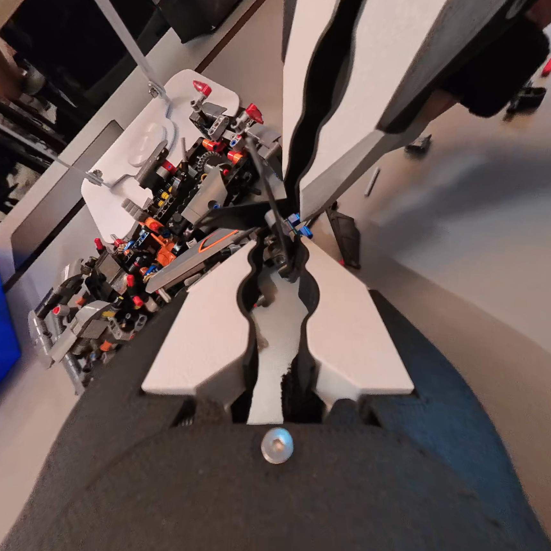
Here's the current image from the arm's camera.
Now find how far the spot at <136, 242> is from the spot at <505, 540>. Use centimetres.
~24.8 cm.
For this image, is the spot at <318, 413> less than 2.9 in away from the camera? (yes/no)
No.
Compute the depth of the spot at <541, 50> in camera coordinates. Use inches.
~2.8 in.
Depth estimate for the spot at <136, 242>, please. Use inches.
~8.8 in.
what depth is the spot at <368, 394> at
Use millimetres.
~63 mm.
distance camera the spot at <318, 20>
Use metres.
~0.090 m.
